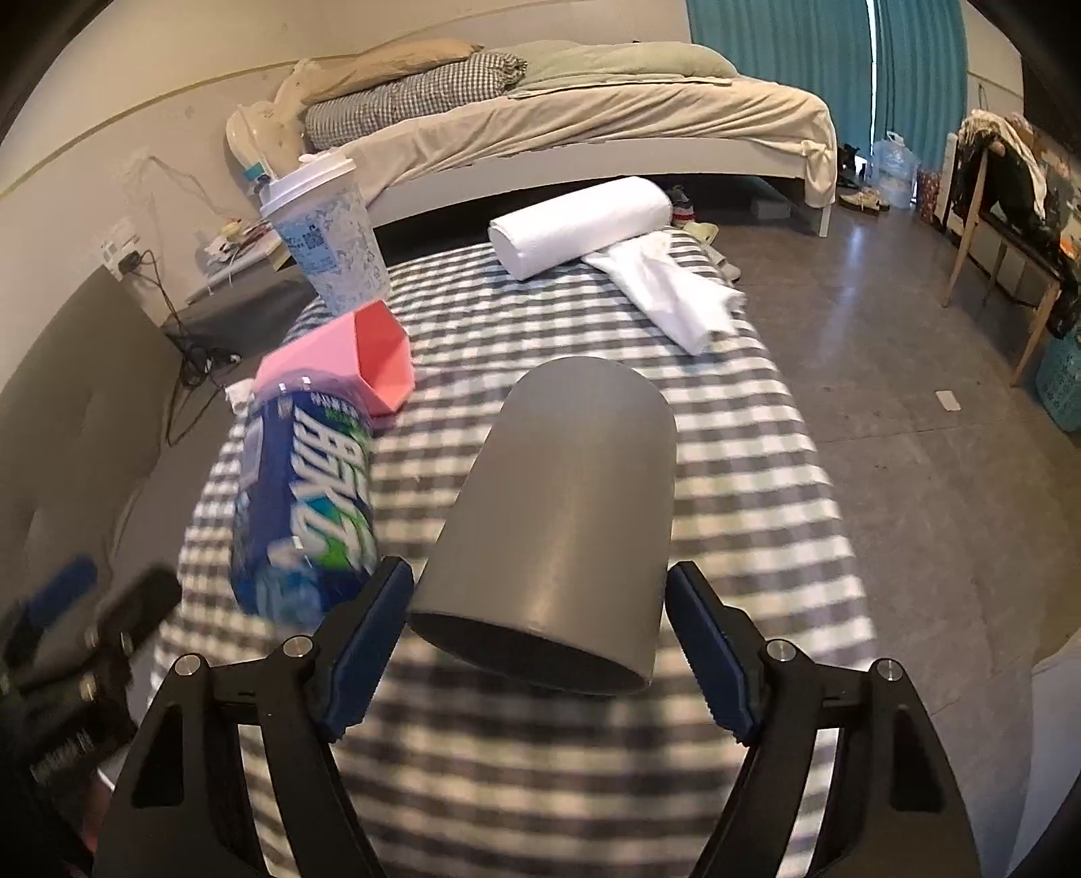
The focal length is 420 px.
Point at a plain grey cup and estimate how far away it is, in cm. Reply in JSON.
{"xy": [560, 513], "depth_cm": 10.2}
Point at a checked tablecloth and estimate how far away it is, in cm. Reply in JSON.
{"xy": [742, 474], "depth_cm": 17.6}
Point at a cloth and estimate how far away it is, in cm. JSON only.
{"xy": [588, 226], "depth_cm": 28.6}
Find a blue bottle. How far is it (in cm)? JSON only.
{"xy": [304, 499], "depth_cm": 13.6}
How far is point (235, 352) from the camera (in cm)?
78.4
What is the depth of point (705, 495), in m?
0.174
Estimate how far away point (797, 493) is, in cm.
16.3
